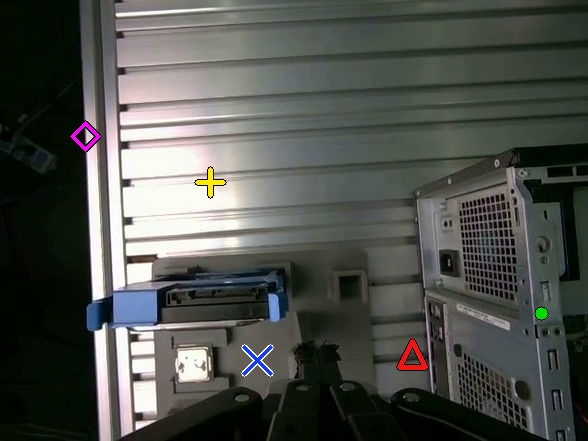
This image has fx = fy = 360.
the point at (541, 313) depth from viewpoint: 20.3 cm
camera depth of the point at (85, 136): 37.5 cm
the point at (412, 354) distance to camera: 37.1 cm
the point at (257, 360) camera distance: 36.2 cm
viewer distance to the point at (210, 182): 37.7 cm
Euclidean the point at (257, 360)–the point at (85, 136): 29.1 cm
